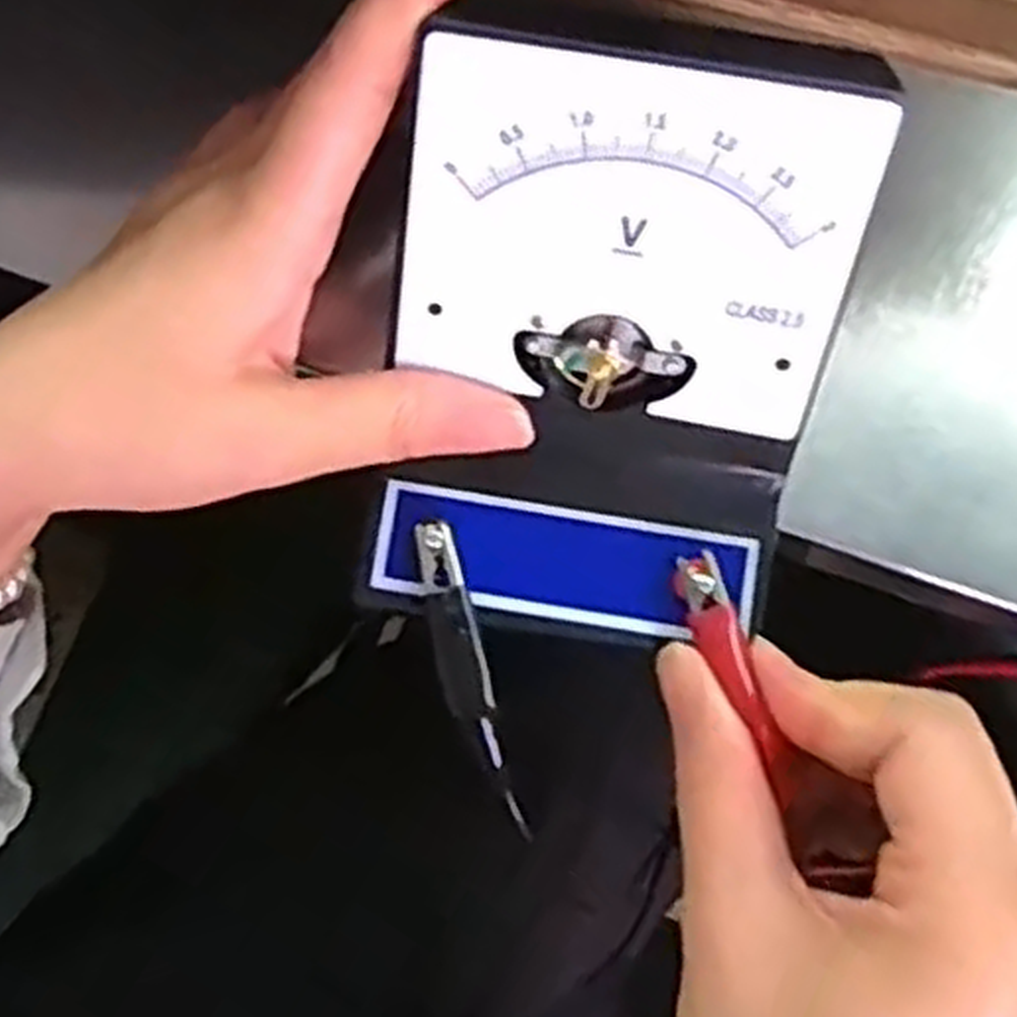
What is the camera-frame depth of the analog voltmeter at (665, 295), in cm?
25.4
